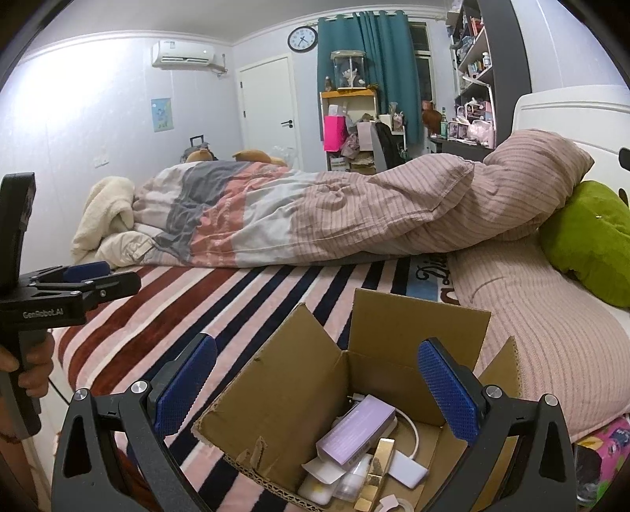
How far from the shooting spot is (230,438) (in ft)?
0.421

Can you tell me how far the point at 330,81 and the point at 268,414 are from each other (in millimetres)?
3021

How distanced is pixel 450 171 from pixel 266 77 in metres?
3.379

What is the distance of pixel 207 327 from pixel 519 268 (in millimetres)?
620

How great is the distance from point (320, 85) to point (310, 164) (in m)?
1.083

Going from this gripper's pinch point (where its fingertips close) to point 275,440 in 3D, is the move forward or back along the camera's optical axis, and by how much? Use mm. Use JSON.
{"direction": "forward", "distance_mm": 27}

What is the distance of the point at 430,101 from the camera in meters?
2.026

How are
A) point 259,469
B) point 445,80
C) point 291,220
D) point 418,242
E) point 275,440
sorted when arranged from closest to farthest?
point 259,469, point 275,440, point 418,242, point 291,220, point 445,80

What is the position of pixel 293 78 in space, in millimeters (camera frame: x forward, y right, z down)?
(2430, -259, -2449)

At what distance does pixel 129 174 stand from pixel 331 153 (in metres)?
2.196

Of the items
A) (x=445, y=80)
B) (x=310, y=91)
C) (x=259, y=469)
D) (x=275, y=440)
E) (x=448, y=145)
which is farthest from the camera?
(x=310, y=91)

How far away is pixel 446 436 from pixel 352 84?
2879mm

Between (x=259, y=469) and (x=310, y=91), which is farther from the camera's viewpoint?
(x=310, y=91)

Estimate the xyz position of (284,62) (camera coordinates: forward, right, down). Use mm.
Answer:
(2325, -393, -2706)

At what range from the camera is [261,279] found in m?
0.559

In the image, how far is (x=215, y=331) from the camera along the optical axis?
1.354 ft

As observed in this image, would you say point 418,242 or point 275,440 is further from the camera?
point 418,242

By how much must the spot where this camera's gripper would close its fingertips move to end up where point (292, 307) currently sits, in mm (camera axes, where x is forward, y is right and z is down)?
(333, -42, 39)

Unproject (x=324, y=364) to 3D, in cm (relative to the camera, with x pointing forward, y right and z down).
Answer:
(21.6, 1.0, 9.0)

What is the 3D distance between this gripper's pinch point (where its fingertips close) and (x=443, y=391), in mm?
73

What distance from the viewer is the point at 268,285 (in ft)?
1.757

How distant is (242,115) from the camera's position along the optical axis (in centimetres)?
294.0

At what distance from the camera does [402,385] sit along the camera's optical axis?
219 mm

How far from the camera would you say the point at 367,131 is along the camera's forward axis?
2.178 m

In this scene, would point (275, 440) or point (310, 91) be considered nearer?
point (275, 440)

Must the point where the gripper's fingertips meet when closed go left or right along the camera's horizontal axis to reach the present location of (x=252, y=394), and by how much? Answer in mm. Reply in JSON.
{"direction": "left", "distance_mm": 46}

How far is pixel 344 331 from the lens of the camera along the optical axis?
0.398 meters
